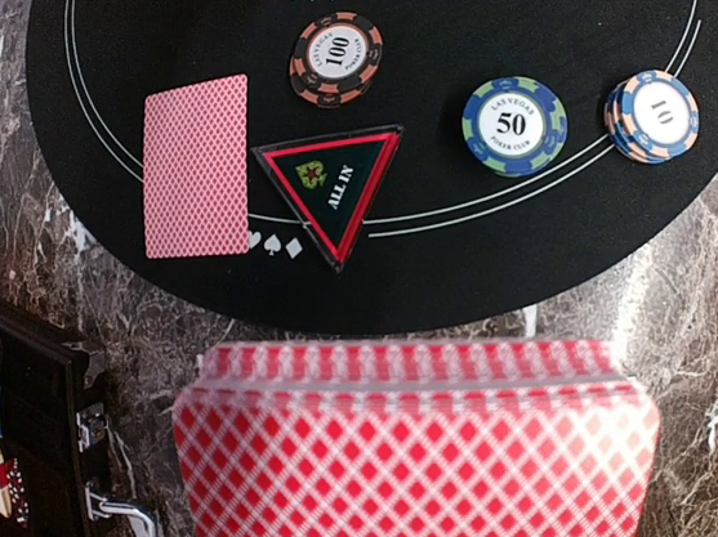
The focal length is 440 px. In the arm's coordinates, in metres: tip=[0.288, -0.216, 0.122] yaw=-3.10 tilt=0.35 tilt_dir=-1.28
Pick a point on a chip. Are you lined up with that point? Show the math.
Chip: pixel (513, 121)
Going straight down, the gripper lands at: (431, 374)
Error right in the picture ≈ 0.036 m
Error up in the picture ≈ 0.108 m
Picture right, in the arm's axes = (cos(yaw), sin(yaw)) = (cos(-3.10), sin(-3.10)) = (-0.999, -0.042)
Picture up, in the arm's axes = (-sin(yaw), cos(yaw)) = (0.042, -0.999)
Move = error right × picture right + error up × picture up = 0.036 × (-0.999, -0.042) + 0.108 × (0.042, -0.999) = (-0.031, -0.109) m
Target = tip + move = (0.288, -0.216) + (-0.031, -0.109) = (0.257, -0.325) m
Length of the move = √((-0.031)² + (-0.109)²) = 0.113 m
Lined up (within 0.02 m)? 0.113 ≥ 0.02, so no
